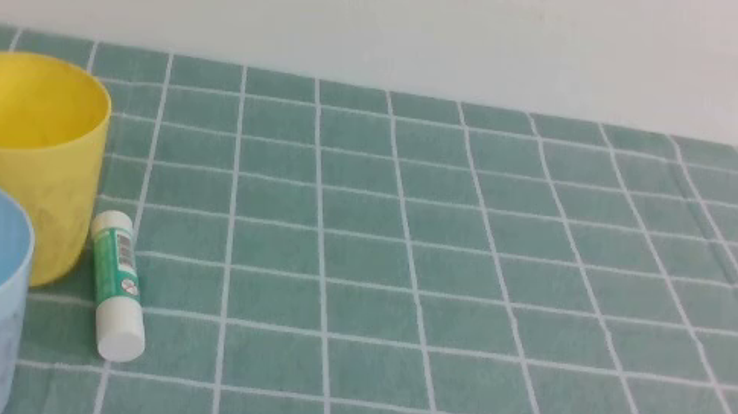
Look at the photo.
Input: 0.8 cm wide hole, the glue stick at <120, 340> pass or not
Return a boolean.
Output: false
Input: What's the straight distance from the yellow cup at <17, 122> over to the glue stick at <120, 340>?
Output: 12 cm or so.
